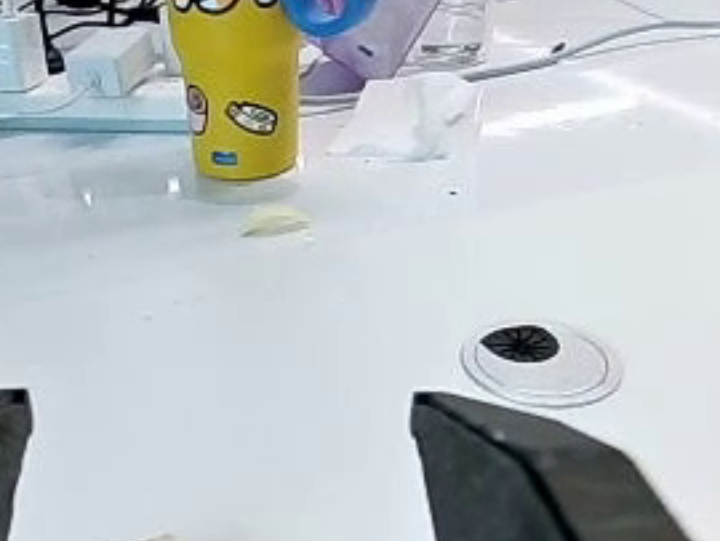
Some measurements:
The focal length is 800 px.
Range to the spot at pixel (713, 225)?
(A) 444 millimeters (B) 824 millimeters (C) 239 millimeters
(A) 444 millimeters
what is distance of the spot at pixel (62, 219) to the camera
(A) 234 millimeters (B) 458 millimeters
(B) 458 millimeters
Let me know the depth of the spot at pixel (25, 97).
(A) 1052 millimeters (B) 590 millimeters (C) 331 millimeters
(B) 590 millimeters
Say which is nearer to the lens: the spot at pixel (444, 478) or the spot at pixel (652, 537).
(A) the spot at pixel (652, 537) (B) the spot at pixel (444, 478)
(A) the spot at pixel (652, 537)
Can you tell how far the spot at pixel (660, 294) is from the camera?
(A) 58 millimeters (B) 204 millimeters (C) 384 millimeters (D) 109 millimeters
(C) 384 millimeters
